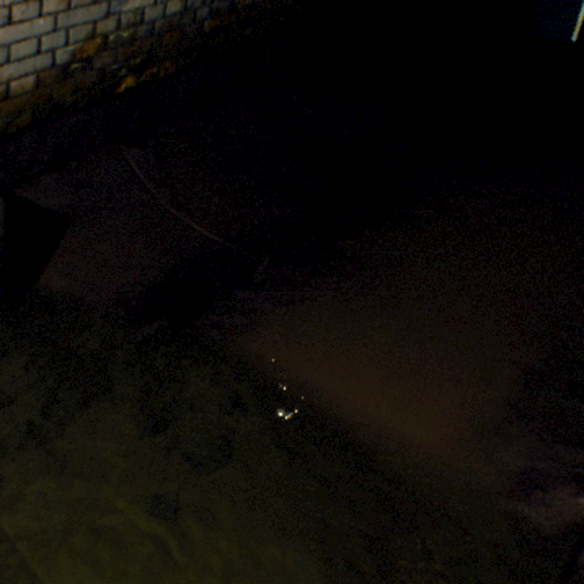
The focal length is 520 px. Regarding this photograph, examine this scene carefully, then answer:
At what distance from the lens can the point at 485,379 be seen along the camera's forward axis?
6.25ft

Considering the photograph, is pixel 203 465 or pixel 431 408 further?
pixel 431 408

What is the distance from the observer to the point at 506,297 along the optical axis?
226cm

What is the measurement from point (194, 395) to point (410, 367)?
0.84m

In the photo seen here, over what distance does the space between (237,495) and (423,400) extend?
726 mm

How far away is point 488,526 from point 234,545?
2.40 feet

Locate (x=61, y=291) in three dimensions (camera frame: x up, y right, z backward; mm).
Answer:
(-1, -1084, -2431)

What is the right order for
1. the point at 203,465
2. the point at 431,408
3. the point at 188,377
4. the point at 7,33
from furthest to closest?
the point at 7,33, the point at 188,377, the point at 431,408, the point at 203,465

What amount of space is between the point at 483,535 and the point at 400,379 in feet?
2.06

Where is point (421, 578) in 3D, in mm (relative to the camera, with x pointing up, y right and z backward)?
(-765, 344, -1376)

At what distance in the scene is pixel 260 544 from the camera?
150 cm

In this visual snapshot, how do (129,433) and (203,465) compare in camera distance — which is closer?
(203,465)

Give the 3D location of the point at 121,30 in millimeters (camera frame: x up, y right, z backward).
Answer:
(1578, -1035, -3187)

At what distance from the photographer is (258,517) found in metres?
1.57

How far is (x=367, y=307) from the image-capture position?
232cm

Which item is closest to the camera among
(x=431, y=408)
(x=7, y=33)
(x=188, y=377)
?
(x=431, y=408)

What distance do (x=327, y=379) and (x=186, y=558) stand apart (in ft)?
2.63

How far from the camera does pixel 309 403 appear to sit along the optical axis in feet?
6.26

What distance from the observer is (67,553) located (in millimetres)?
1544

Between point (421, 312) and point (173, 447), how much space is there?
1.16 meters

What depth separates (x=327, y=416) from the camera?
72.8 inches

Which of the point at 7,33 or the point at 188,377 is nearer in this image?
the point at 188,377

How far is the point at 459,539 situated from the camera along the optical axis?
145 centimetres
